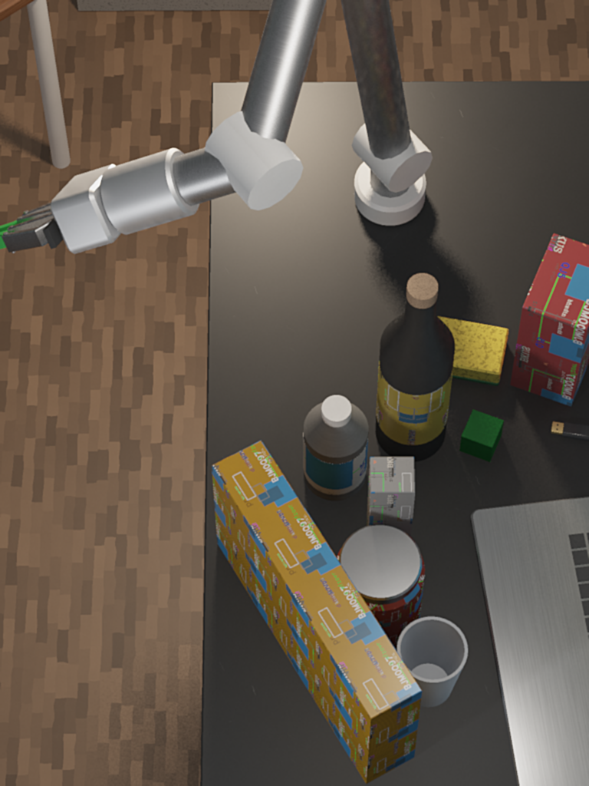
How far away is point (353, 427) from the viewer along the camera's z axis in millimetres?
2456

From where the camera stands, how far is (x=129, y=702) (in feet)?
10.938

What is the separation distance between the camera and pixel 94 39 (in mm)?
3876

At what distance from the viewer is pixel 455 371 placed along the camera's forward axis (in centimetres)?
260.4

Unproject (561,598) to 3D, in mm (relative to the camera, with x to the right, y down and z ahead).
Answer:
(276, 212, 2483)

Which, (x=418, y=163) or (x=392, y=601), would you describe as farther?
(x=418, y=163)

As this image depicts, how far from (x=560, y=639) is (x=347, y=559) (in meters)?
0.253

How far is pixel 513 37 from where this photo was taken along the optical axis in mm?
3876

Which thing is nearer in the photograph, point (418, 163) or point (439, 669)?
point (439, 669)

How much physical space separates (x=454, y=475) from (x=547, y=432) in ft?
0.374

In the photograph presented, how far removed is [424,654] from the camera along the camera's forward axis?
2.440 meters

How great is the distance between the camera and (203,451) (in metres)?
3.520

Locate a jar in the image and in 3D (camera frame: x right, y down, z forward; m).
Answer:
(386,575), at (0.090, 0.179, 2.365)

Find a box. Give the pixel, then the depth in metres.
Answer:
(316, 612), 2.290 metres

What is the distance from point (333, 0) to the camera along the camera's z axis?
3.913 meters

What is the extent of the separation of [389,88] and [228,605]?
56.0 centimetres

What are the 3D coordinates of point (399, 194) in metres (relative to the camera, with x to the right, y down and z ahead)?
(0.118, -0.222, 2.688)

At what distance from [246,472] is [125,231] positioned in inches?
11.86

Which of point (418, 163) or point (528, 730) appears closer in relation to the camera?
point (528, 730)
